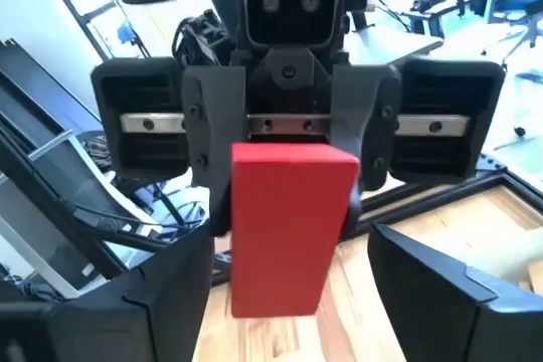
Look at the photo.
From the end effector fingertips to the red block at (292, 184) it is 31 millimeters.
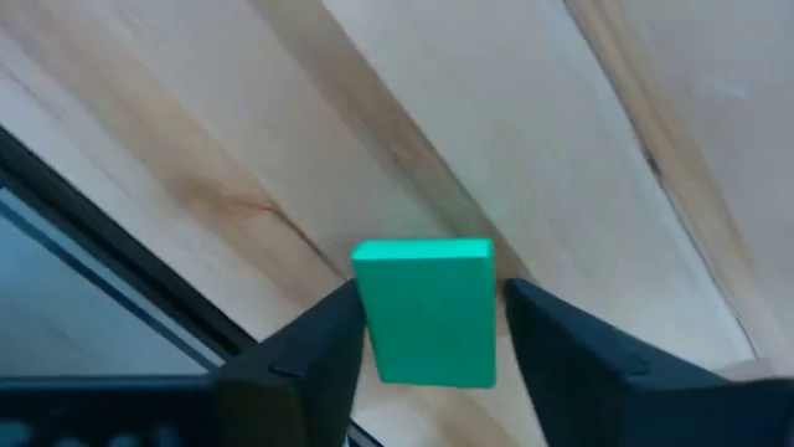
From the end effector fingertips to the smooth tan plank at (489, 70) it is 59 millimeters.
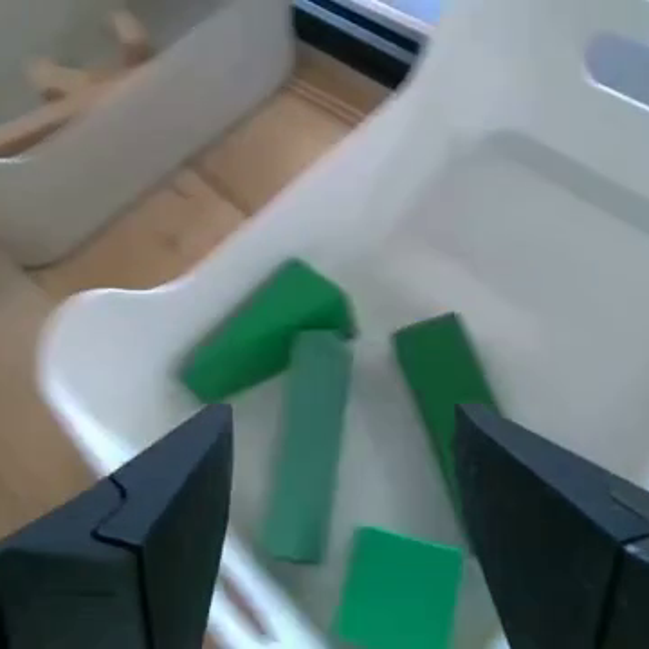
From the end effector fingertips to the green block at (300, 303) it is 97 millimeters.
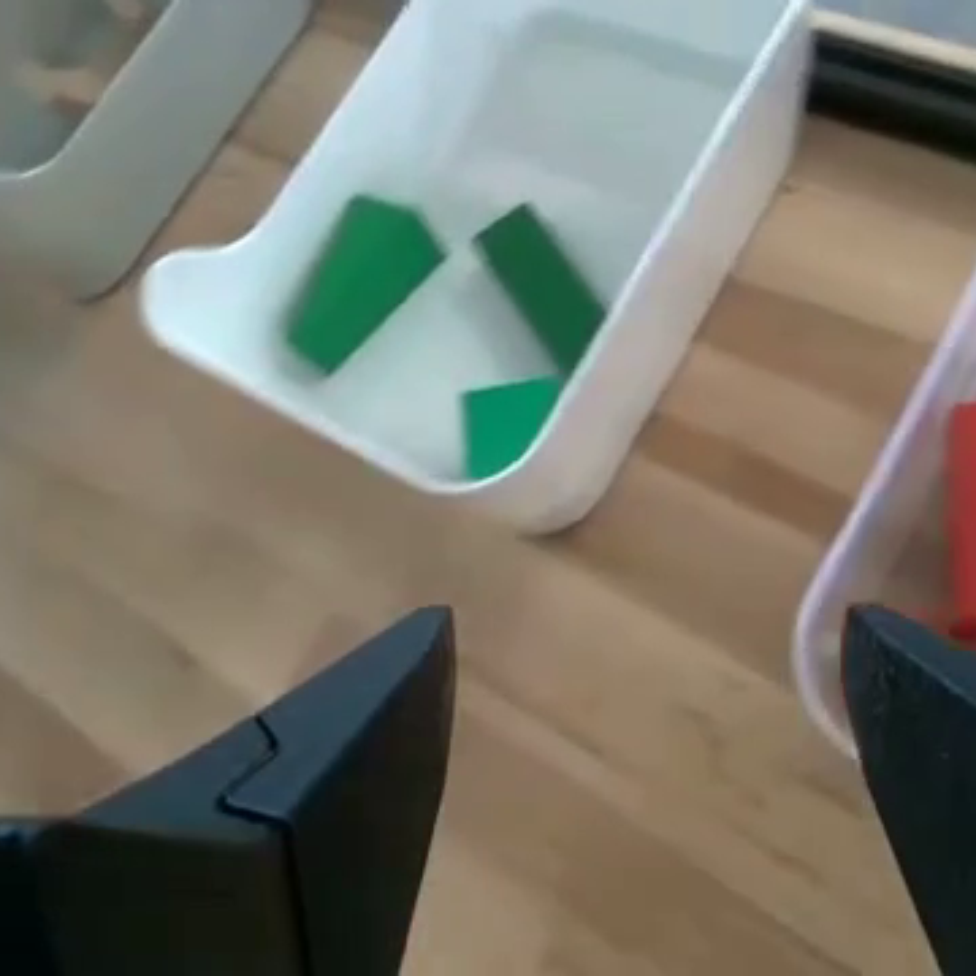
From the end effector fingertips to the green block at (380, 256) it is 237 millimeters.
